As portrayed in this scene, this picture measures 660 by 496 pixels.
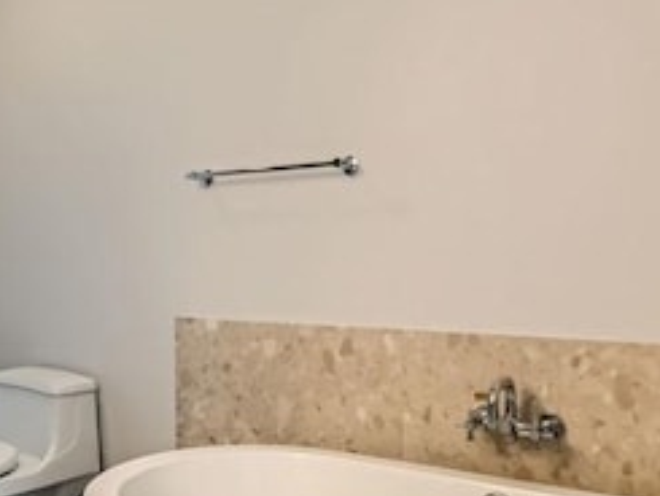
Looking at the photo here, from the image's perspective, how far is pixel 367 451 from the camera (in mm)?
2017

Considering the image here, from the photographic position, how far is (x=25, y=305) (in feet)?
8.79

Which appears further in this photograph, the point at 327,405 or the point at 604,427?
the point at 327,405

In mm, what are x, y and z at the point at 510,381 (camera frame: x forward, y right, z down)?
(1824, 414, 317)

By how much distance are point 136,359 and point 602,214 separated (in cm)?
149

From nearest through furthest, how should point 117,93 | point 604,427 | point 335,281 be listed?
point 604,427
point 335,281
point 117,93

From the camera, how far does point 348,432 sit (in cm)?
205

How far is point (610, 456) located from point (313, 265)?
33.9 inches

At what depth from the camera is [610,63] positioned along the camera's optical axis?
173 centimetres

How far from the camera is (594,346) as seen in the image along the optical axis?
1.75m

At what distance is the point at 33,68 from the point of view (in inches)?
105

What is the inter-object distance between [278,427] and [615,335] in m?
0.94

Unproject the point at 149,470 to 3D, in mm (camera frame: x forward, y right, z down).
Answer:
(1654, -421, 510)

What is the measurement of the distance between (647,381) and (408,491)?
1.89ft

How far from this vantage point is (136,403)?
7.89 ft

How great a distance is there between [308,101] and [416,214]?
460 millimetres

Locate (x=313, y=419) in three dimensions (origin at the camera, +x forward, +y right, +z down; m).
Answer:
(2.10, -0.06, 0.48)

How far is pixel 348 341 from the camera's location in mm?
2041

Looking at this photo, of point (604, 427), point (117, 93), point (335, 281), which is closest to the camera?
point (604, 427)

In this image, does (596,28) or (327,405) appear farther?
(327,405)

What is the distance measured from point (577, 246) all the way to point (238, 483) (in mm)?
987

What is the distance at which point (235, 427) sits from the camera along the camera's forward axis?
221 cm

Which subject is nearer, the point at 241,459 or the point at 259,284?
the point at 241,459
